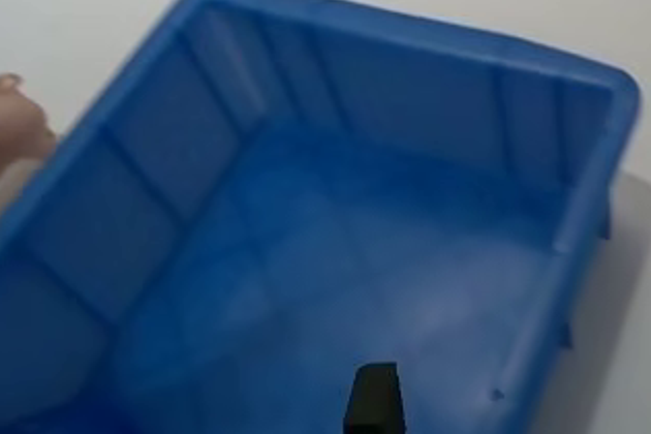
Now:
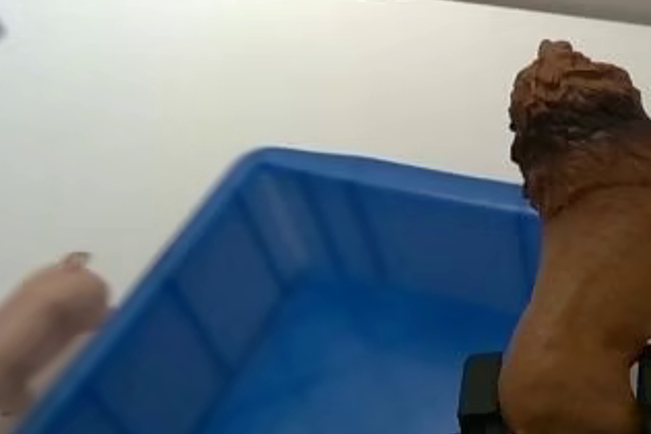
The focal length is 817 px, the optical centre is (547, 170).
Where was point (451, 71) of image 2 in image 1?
out of view
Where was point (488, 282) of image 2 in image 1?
[462, 138]
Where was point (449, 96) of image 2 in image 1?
out of view
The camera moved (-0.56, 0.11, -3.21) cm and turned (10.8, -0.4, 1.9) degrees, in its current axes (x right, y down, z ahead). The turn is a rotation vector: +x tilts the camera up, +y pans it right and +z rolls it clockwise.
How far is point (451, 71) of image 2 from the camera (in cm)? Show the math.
In image 1: out of view, so can't triangulate
Depth ≈ 49.6 cm
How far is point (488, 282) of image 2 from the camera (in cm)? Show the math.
In image 1: (462, 138)
Lens distortion: small
Corrected for the turn = (462, 138) rotated by (-10.8, 0.4, -1.9) degrees = (468, 296)
Shift in x = 468 - 488 = -20 px
Pixels from centre = 468 - 547 = -79 px
Depth = (focal length · move right - pixels from centre · move ahead) / shift = (817 · (-0.56) - (-79) · (-3.21)) / (-20) = (-457.52 - 253.59) / (-20) = -711.11 / (-20) = 35.6 cm
